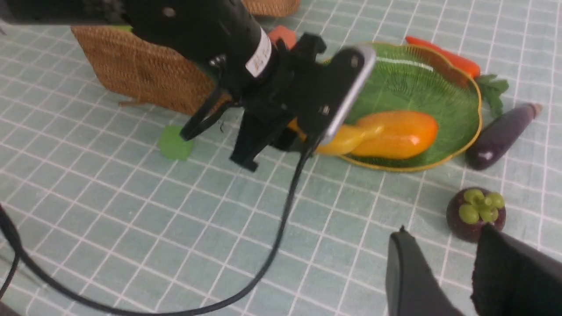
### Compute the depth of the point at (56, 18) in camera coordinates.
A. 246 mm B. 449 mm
A. 246 mm

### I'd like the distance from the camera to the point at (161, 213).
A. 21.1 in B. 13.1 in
A. 21.1 in

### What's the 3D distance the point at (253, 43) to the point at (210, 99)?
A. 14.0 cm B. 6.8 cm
B. 6.8 cm

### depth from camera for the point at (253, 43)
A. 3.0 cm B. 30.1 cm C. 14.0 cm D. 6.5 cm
B. 30.1 cm

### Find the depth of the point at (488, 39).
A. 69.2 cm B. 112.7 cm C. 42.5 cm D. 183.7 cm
A. 69.2 cm

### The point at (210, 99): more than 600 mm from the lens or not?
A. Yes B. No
B. No

